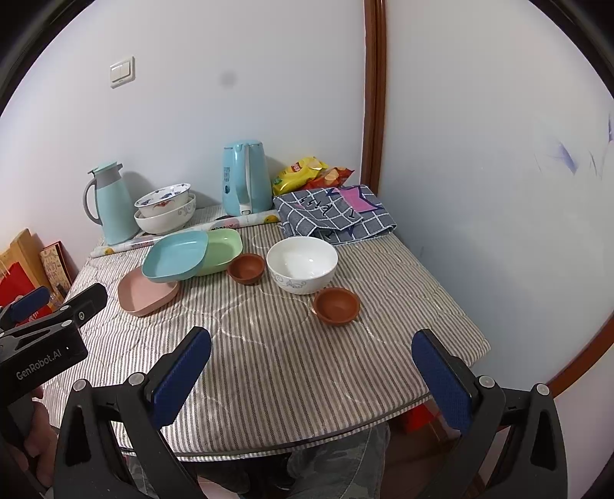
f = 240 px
Would a gripper entering from the right border of the photo reach the teal thermos jug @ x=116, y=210 sooner than one entering from the left border?
A. yes B. no
B.
Suppose the teal thermos jug gets flicked horizontally so it crosses the whole picture before leaving. Does it go right or left?
A. right B. left
A.
